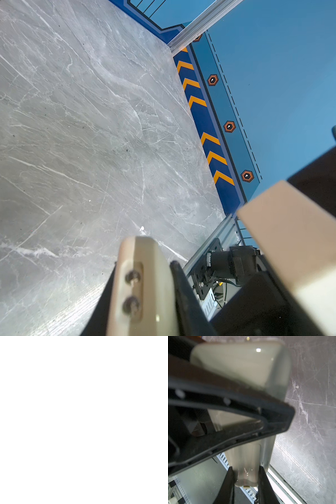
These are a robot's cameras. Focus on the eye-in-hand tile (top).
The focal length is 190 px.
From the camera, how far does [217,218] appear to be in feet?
2.29

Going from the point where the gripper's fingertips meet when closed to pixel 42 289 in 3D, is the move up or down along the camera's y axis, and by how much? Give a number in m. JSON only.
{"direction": "down", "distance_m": 0.088}

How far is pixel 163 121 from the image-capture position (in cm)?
57.9

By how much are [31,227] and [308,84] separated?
833 mm

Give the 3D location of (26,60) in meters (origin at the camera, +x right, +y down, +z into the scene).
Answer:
(-0.223, -0.159, 0.270)

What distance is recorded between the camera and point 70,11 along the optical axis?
1.250ft

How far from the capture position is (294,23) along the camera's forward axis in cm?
66.5

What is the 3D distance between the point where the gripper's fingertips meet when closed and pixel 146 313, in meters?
0.04

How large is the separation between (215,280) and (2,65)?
63.6 cm

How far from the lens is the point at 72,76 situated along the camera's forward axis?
1.104 feet

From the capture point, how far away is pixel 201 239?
22.16 inches

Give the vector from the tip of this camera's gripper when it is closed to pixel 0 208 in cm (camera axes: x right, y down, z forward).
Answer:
(-18.4, -0.5, 10.5)

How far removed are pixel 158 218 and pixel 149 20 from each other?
26.58 inches

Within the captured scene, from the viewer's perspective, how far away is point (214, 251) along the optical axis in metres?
0.55

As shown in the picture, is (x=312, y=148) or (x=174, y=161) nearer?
(x=174, y=161)

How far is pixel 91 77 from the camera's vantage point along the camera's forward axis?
0.38m

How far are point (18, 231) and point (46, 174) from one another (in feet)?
0.25

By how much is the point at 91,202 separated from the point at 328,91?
76.2 cm

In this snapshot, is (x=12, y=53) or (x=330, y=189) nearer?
(x=330, y=189)

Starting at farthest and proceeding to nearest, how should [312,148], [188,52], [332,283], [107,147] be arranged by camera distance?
[188,52], [312,148], [107,147], [332,283]

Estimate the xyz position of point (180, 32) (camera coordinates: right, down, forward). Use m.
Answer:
(0.051, -0.547, 0.812)

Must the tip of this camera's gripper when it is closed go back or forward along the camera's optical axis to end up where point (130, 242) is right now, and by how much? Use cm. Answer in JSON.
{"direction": "back", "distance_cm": 2.1}

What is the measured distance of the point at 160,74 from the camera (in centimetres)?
65.5

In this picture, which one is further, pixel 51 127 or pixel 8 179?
pixel 51 127

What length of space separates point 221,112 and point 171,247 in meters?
0.57

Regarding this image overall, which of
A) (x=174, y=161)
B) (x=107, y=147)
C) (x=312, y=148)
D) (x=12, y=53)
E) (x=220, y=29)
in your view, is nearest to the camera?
(x=12, y=53)

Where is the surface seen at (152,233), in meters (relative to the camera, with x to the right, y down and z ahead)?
(-0.035, 0.130, 0.400)
